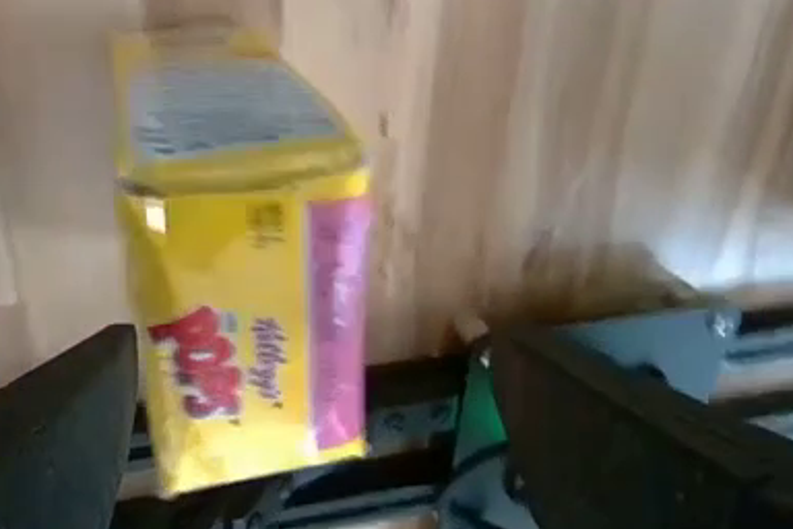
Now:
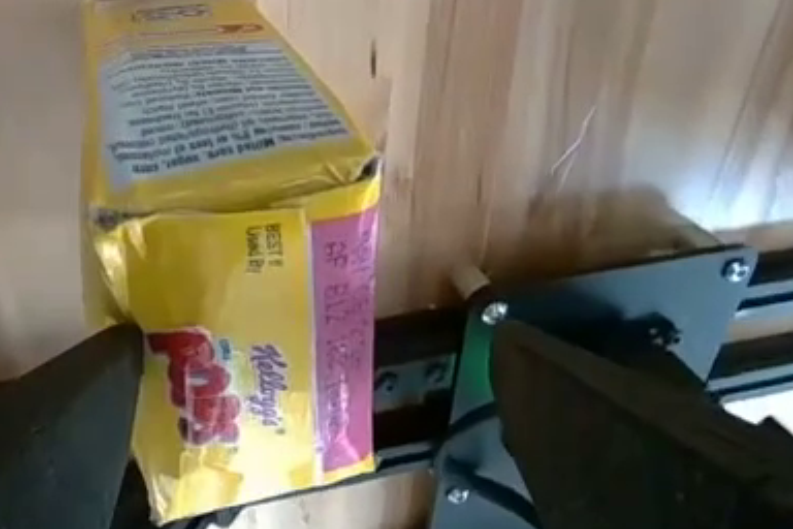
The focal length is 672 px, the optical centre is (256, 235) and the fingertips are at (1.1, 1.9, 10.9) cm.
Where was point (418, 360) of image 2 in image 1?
[423, 402]
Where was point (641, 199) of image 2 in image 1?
[631, 256]
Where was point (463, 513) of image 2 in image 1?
out of view
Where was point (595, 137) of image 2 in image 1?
[586, 195]
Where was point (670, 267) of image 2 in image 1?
[658, 318]
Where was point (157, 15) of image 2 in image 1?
[182, 41]
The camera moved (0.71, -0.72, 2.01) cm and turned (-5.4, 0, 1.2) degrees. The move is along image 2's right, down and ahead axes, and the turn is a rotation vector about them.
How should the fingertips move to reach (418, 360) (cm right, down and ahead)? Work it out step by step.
Match in image 1: (423, 402)
Lens distortion: small
With the camera's turn undone = (423, 402) rotated by (5.4, 0, -1.2) degrees = (423, 333)
Parallax in y = 333 − 360 = -27 px
Pixels from centre = 333 − 235 = 98 px
Depth = (focal length × move down − pixels from centre × move ahead) / parallax = (672 × (-0.72) − 98 × 2.01) / (-27) = (-483.84 − 196.98) / (-27) = -680.82 / (-27) = 25.2 cm
Right of the camera = (x − centre x) × depth / focal length = (418 − 256) × 25.2 / 672 = 6.1 cm
Down from the camera = (y − centre y) × depth / focal length = (360 − 235) × 25.2 / 672 = 4.7 cm
From the fingertips = (right, down, depth) − fingertips = (6.1, 4.7, 25.2) − (1.1, 1.9, 10.9) = (5.0, 2.8, 14.3) cm
Between the fingers? no
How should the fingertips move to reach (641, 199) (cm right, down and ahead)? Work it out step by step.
Match in image 1: (631, 256)
Lens distortion: small
With the camera's turn undone = (631, 256) rotated by (5.4, 0, -1.2) degrees = (631, 185)
Parallax in y = 185 − 199 = -14 px
Pixels from centre = 185 − 235 = -50 px
Depth = (focal length × move down − pixels from centre × move ahead) / parallax = (672 × (-0.72) − (-50) × 2.01) / (-14) = (-483.84 − (-100.5)) / (-14) = -383.34 / (-14) = 27.4 cm
Right of the camera = (x − centre x) × depth / focal length = (641 − 256) × 27.4 / 672 = 15.7 cm
Down from the camera = (y − centre y) × depth / focal length = (199 − 235) × 27.4 / 672 = -1.5 cm
From the fingertips = (right, down, depth) − fingertips = (15.7, -1.5, 27.4) − (1.1, 1.9, 10.9) = (14.6, -3.4, 16.5) cm
Between the fingers? no
